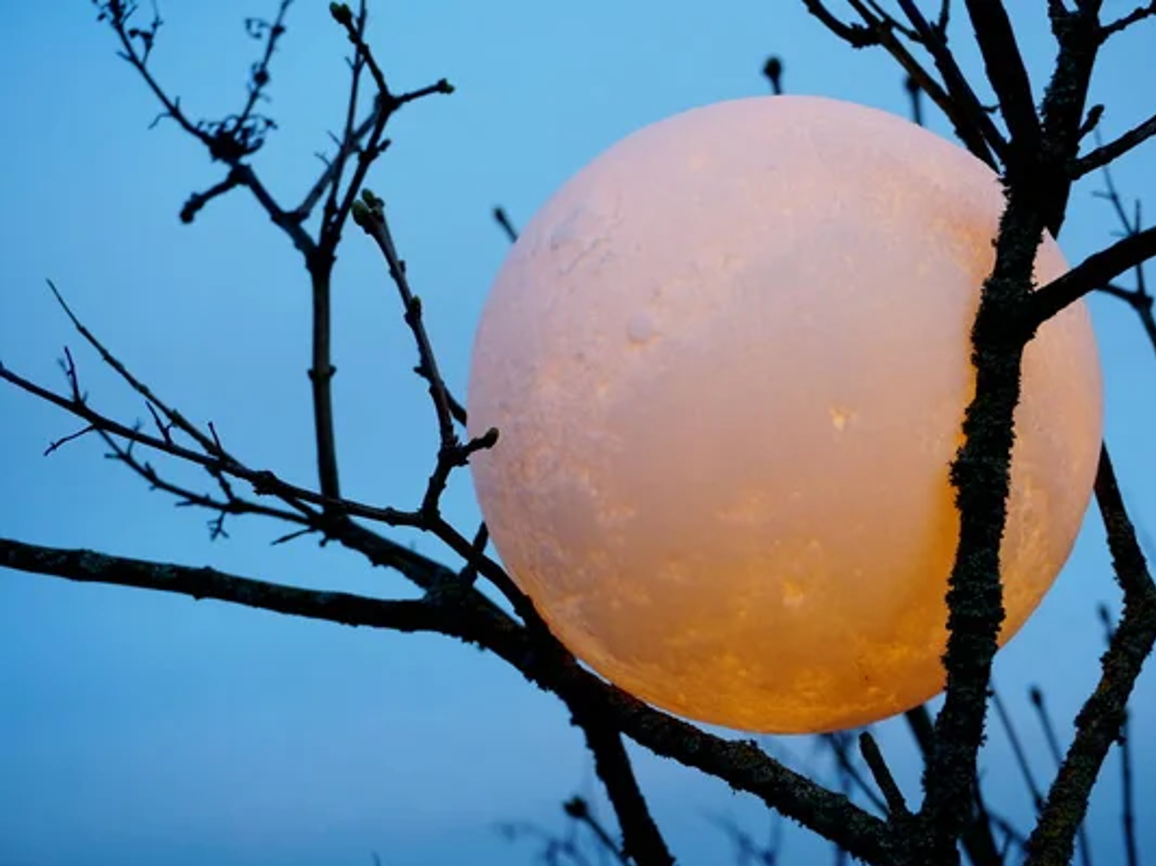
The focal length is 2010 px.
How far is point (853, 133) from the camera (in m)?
0.598
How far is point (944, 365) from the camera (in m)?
0.575
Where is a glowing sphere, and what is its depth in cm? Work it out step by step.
Pixel: (764, 413)
Endpoints: (751, 730), (786, 96)
Span in the image = √((786 - 751)² + (730 - 96)²) = 635 px
True span ≈ 18.0 cm
Distance = focal length × true span / span in the image = 2010 × 18.0 / 635 = 57.0 cm
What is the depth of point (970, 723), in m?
0.614
